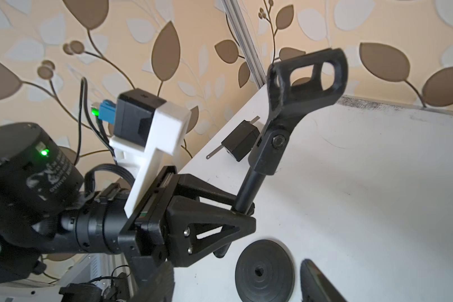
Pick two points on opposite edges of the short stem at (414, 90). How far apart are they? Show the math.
Actual size ≈ 6.8 cm
Edge pixels: (406, 79), (426, 106)
Apparent size = √((426 − 406)² + (106 − 79)²) = 34 px
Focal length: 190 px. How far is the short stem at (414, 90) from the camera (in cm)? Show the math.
Distance = focal length × actual size / apparent size = 190 × 6.8 / 34 = 38.0 cm
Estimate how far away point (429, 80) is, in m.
0.357
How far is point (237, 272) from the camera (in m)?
0.359
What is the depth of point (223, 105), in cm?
73.2
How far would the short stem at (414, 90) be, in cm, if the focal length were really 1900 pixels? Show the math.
Distance = focal length × actual size / apparent size = 1900 × 6.8 / 34 = 380.0 cm
